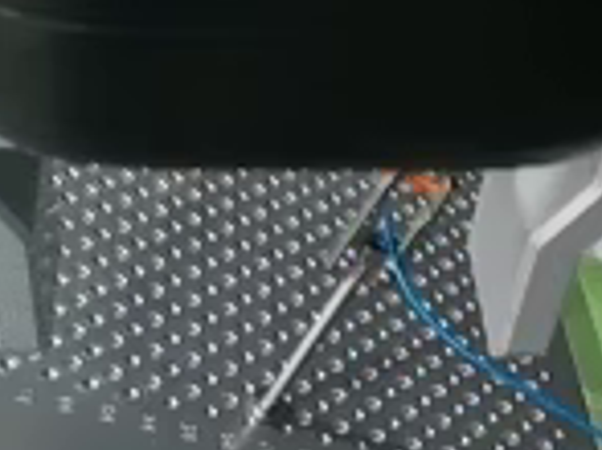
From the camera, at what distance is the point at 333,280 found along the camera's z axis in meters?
0.698

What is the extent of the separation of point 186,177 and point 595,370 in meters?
0.261

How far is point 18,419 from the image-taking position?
0.542 metres

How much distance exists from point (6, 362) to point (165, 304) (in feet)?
0.321

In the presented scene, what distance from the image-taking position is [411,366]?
2.211ft

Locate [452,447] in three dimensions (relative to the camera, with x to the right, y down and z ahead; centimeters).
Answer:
(7.7, 11.4, 64.4)

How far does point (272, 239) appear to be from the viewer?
699 millimetres

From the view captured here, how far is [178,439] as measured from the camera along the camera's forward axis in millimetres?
573

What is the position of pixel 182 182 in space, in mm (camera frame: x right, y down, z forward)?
(-67, -24, 702)

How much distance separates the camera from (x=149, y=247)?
0.653m

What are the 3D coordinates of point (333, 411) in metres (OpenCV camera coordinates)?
(0.016, 0.094, 0.627)

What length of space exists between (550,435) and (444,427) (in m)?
0.066

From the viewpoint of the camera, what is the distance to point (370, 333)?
2.228ft

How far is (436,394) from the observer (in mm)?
666

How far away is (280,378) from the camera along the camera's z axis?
1.956ft
